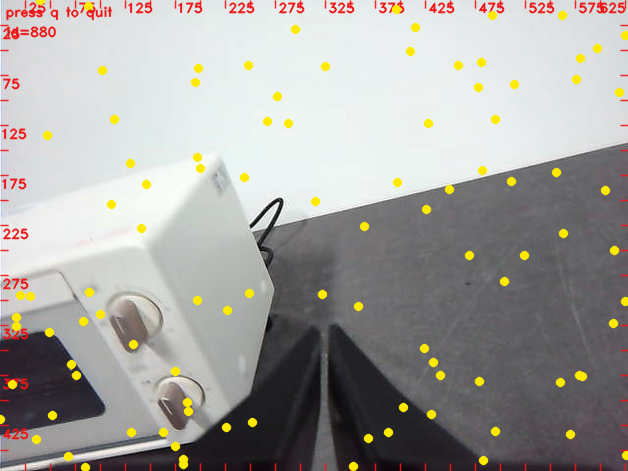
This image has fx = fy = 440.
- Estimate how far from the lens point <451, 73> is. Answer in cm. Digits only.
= 65.9
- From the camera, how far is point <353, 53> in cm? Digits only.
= 65.3
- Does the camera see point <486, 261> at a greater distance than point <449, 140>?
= Nope.
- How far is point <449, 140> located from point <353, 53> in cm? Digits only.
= 20.2
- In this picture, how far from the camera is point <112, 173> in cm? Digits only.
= 75.4
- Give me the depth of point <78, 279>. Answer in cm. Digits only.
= 29.3
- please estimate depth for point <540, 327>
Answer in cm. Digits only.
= 40.2
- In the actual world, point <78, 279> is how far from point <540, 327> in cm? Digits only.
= 37.8
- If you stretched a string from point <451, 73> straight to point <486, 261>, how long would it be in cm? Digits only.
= 30.6
